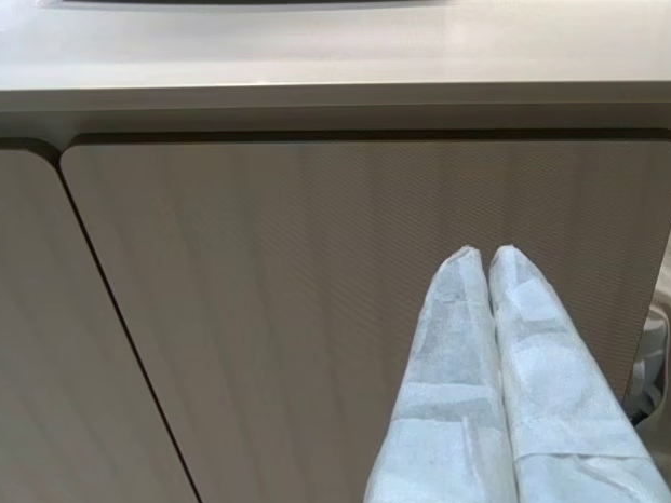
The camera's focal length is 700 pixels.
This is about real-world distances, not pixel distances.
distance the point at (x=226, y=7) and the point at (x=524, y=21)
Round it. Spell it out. twenty-two centimetres
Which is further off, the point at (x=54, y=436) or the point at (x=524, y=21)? the point at (x=54, y=436)
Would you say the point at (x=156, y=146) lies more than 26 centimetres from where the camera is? yes
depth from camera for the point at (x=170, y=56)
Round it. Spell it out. forty-eight centimetres
